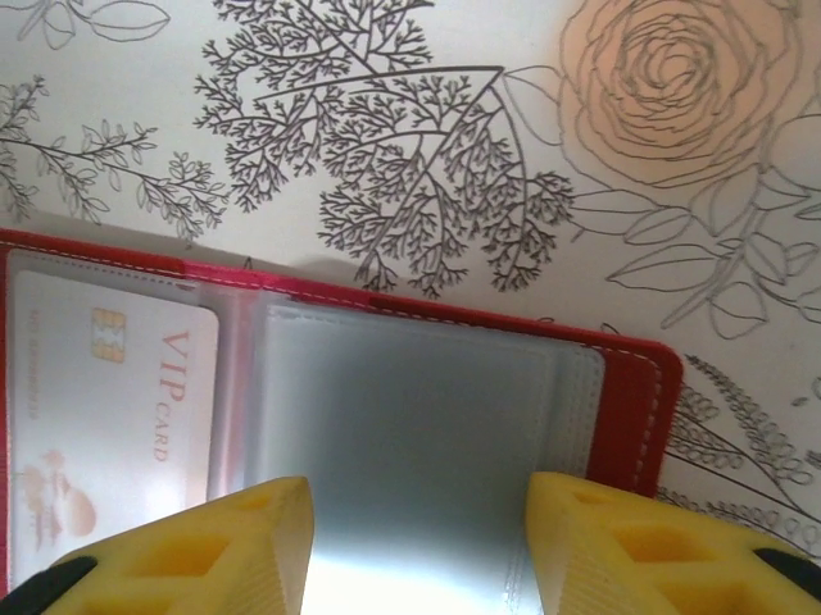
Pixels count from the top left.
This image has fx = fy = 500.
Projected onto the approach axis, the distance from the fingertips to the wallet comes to 0.8 inches.
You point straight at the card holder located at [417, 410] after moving 0.0 inches left and 0.5 inches up.
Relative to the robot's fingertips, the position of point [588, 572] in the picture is lower.
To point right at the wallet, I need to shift 2.1 inches left and 0.4 inches up.
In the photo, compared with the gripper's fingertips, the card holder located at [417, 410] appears higher.
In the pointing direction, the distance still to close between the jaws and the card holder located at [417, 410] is 0.4 inches.
